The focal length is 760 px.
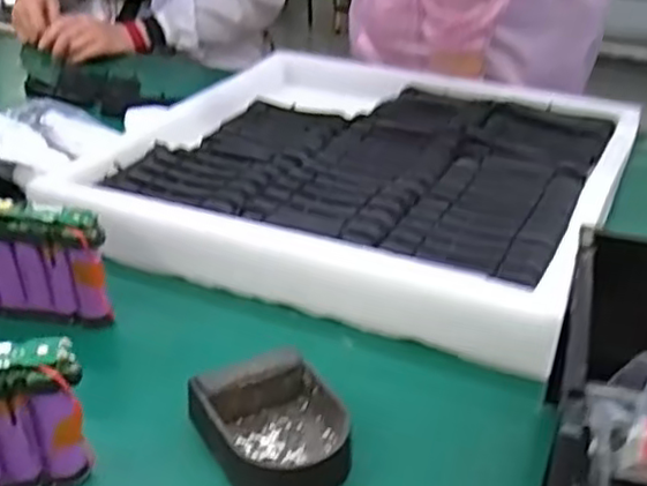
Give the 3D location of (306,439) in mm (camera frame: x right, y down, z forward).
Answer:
(-10, 118, 455)

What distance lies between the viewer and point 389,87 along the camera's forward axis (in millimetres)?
910

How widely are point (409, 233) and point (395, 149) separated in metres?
0.172

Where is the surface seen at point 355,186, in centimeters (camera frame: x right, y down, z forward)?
(2.8, -5.0, 66.9)

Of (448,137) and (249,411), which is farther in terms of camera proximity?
(448,137)

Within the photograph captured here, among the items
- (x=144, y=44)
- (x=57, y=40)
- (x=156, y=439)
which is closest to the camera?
(x=156, y=439)

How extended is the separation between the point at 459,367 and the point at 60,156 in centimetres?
42.9

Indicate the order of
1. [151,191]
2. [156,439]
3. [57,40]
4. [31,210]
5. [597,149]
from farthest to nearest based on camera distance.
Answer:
[57,40] > [597,149] > [151,191] > [31,210] > [156,439]

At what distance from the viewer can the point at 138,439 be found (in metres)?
0.470

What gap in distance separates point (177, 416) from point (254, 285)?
5.80 inches

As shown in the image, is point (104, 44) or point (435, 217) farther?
point (104, 44)

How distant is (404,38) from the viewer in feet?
3.202

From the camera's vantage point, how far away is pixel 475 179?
0.681 m

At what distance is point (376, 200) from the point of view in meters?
0.646

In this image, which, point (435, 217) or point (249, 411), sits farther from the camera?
point (435, 217)

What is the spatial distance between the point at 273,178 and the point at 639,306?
0.325m

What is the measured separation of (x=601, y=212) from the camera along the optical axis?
0.607 m

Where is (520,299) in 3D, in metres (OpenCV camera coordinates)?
(0.134, 0.038, 0.513)

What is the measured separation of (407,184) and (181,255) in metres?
0.209

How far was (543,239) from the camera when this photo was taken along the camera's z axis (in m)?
0.575

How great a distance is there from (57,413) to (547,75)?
76.3 centimetres

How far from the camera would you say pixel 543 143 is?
0.752 meters

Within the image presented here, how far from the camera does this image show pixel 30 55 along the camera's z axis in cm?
113.5
